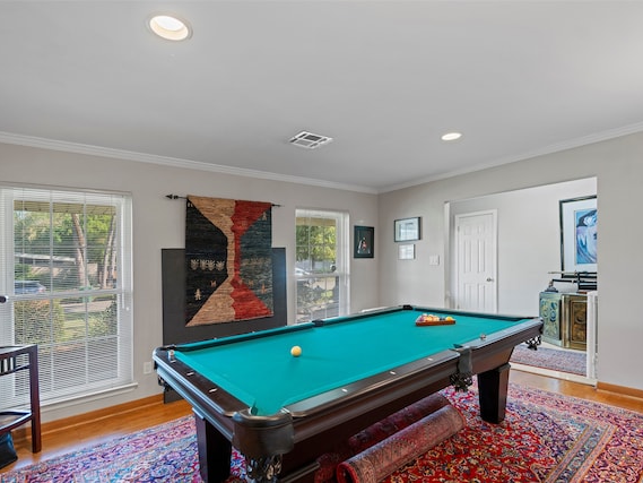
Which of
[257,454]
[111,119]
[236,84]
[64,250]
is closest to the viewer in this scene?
[257,454]

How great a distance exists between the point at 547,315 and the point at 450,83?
4096 mm

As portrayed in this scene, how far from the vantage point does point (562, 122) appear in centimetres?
267

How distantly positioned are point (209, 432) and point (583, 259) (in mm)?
5182

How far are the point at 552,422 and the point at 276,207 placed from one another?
10.7 feet

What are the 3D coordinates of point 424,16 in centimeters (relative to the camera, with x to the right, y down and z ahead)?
(43, -95, 144)

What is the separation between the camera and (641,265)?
9.30 feet

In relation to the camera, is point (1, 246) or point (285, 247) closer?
point (1, 246)

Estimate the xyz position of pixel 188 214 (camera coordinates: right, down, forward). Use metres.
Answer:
(-1.34, -0.27, 3.42)

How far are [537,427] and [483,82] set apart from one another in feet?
7.95

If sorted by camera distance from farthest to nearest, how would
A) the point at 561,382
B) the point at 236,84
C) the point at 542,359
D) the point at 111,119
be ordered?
the point at 542,359 → the point at 561,382 → the point at 111,119 → the point at 236,84

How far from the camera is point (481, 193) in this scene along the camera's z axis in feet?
12.9

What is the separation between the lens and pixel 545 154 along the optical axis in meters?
3.37

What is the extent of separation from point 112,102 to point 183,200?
137 centimetres

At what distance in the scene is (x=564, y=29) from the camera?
154 centimetres

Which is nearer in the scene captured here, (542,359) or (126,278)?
(126,278)

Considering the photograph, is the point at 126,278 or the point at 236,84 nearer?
the point at 236,84

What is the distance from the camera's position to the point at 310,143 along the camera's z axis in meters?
2.98

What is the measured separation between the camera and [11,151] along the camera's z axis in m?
2.65

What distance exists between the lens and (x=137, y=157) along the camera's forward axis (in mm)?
3192

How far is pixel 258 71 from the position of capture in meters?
1.84

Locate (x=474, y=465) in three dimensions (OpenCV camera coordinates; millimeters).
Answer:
(919, 1349, 2053)

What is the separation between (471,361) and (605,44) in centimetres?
174
